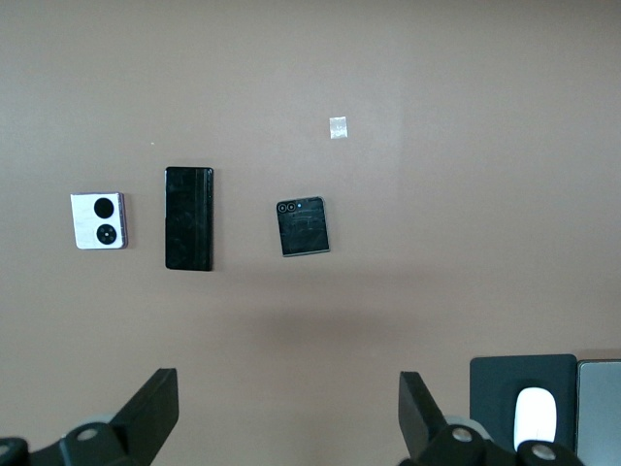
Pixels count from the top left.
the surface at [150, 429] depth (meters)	0.126
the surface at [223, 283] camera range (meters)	0.583
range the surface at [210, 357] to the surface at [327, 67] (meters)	0.476
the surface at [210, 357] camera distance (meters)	0.599
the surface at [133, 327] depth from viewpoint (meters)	0.599
